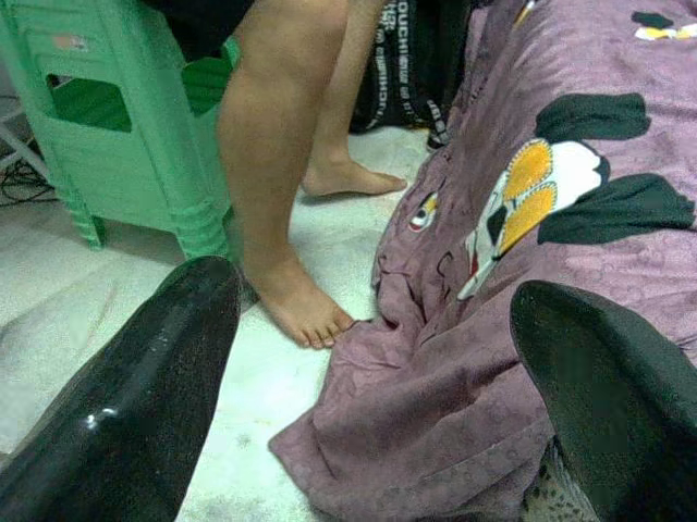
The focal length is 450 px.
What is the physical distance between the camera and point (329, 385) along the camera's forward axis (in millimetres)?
605

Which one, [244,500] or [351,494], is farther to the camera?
[244,500]

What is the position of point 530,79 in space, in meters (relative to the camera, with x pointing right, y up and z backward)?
(0.225, 0.228, -0.552)

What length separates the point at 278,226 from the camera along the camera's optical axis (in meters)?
0.643

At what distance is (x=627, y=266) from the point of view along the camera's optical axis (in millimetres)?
265

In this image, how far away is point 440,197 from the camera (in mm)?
852

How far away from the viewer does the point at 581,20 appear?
24.37 inches

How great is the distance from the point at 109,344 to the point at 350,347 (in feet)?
1.958

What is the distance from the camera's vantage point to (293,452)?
595mm

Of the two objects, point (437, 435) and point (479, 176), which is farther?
point (479, 176)

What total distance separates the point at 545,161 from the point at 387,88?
0.797m

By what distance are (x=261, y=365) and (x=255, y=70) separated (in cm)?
44.7

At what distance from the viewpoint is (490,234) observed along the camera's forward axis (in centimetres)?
45.4

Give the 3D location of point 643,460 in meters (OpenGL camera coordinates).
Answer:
(0.041, -0.028, -0.062)

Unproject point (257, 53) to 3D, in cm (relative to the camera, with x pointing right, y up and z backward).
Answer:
(-10.0, 22.0, -46.7)

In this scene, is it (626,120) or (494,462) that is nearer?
(494,462)

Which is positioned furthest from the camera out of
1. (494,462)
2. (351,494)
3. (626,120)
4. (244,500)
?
(244,500)

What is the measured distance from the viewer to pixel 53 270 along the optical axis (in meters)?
0.857

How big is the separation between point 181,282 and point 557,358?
0.236 ft

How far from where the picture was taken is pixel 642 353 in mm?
64

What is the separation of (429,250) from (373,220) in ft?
0.790

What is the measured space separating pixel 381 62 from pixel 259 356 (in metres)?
0.787

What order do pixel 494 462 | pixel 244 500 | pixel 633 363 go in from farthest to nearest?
1. pixel 244 500
2. pixel 494 462
3. pixel 633 363
